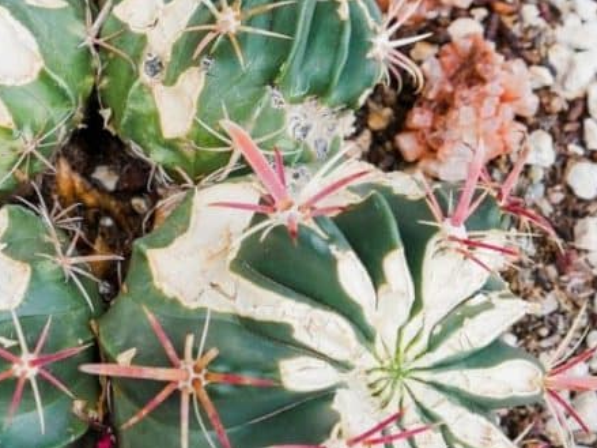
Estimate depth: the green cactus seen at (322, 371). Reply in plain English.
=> The distance between the lens and the green cactus seen at (322, 371) is 346 millimetres.
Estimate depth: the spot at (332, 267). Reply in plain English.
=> The distance between the lens and the spot at (332, 267) is 353 millimetres.
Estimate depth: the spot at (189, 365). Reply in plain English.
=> The distance between the lens and the spot at (189, 365) is 350 millimetres.
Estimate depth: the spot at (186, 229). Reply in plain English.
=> The distance between the lens and the spot at (186, 229) is 380 millimetres.
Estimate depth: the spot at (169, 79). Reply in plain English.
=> The distance between the lens and the spot at (169, 79) is 393 millimetres.
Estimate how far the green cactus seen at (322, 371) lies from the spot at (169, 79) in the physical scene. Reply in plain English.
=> The distance of the spot at (169, 79) from the green cactus seen at (322, 371) is about 87 millimetres.
